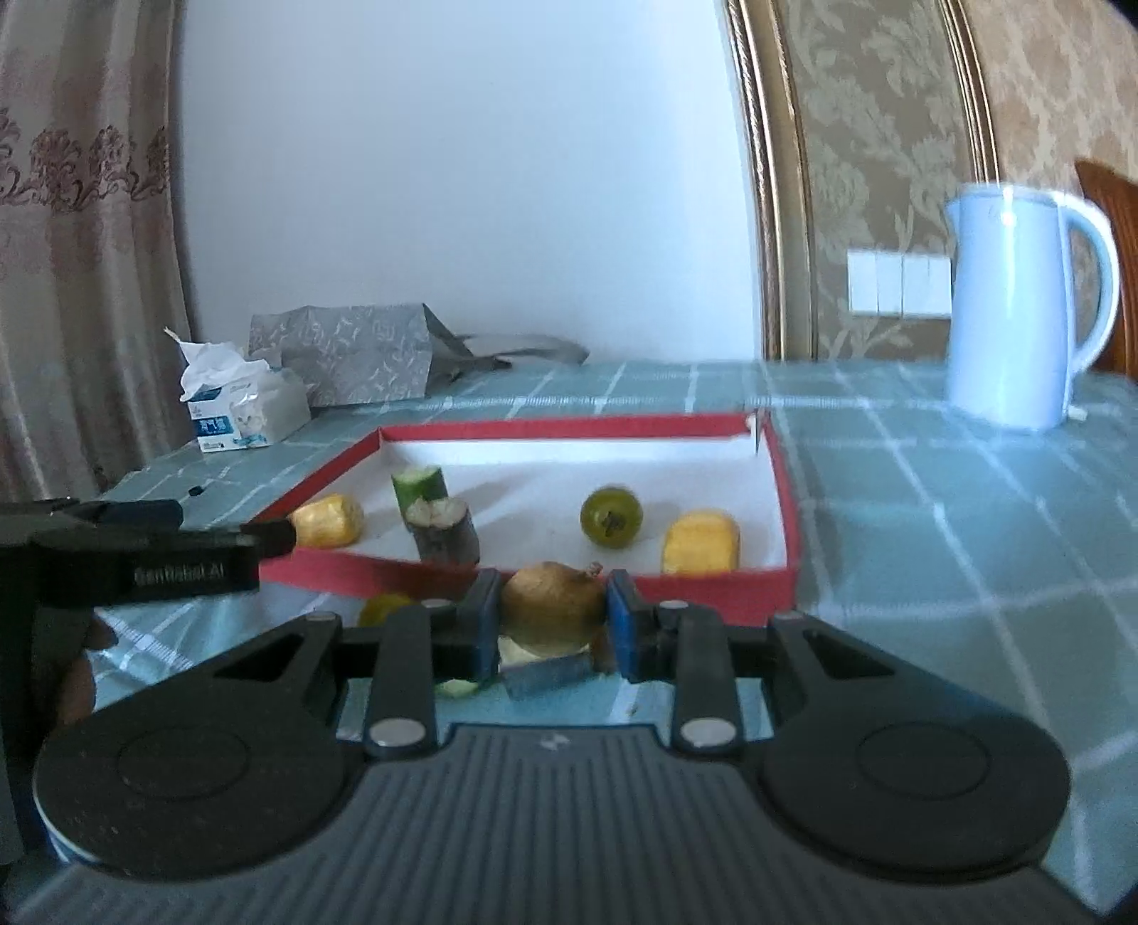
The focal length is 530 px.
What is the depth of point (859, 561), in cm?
24.9
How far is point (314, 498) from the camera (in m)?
0.360
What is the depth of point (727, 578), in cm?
20.6
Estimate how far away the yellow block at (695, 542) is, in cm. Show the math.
Real size ≈ 3.8 cm
Edge pixels: (664, 542), (740, 542)
Size in pixels = 740 - 664 = 76 px
Distance from the camera = focal length · real size / size in pixels = 530 · 3.8 / 76 = 26.5 cm
